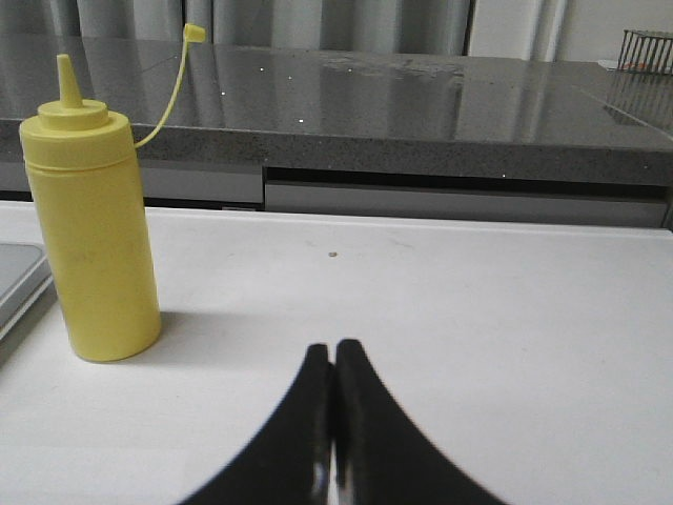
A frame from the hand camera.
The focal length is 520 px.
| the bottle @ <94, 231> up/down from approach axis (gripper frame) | down by 3.4 centimetres |
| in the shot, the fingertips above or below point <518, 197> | below |
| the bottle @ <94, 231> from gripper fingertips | 24.7 centimetres |
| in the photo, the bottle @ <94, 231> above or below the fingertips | above |
